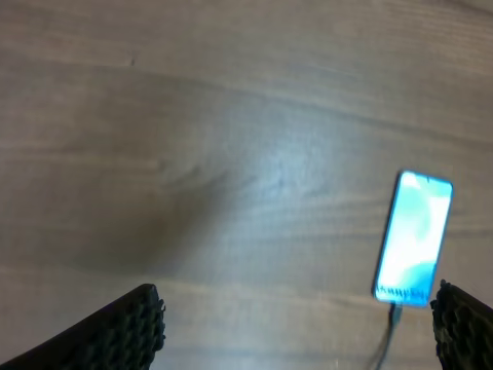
left/right shift for the phone:
15.3 cm right
forward fingertip travel left to the phone:
26.4 cm
